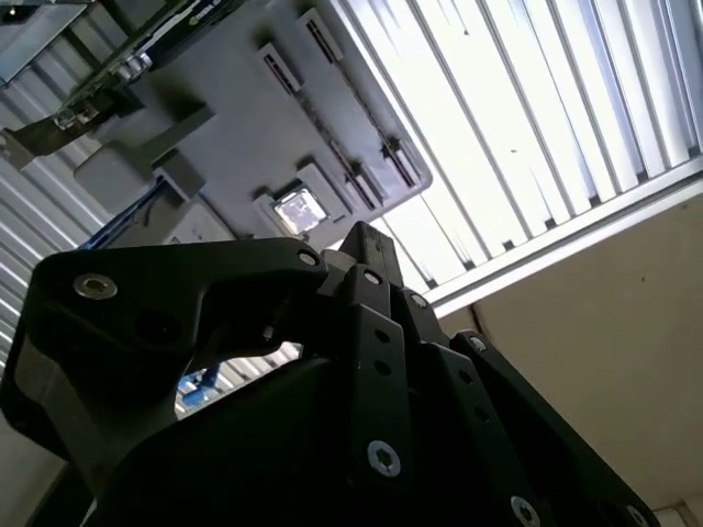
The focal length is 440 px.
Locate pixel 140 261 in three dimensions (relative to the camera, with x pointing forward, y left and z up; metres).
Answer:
(0.085, 0.042, 0.000)

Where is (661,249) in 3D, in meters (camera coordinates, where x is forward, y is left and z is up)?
(1.052, -0.761, 0.032)

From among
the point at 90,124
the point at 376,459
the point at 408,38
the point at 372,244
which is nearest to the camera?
the point at 376,459

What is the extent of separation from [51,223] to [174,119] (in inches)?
6.54

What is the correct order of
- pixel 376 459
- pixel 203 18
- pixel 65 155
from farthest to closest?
1. pixel 65 155
2. pixel 203 18
3. pixel 376 459

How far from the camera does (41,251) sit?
0.408 m

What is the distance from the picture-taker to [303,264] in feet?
0.356

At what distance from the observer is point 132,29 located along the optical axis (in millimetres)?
309

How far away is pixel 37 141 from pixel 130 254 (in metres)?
0.211

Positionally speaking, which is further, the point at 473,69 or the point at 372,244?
the point at 473,69

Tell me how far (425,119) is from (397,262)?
234 mm

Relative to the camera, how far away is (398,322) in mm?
114

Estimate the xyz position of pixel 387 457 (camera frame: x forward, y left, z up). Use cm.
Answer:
(6.5, -0.6, -2.9)

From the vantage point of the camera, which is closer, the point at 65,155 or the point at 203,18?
the point at 203,18

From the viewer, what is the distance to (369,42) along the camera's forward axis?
0.311m

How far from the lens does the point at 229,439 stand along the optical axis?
0.063 meters

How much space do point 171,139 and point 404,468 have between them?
252mm

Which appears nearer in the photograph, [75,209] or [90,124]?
[90,124]

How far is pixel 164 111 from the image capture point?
332 mm

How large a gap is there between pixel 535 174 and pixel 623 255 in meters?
0.883

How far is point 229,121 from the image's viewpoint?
335 millimetres

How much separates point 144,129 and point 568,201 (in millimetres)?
356

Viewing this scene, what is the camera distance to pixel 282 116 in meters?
0.333
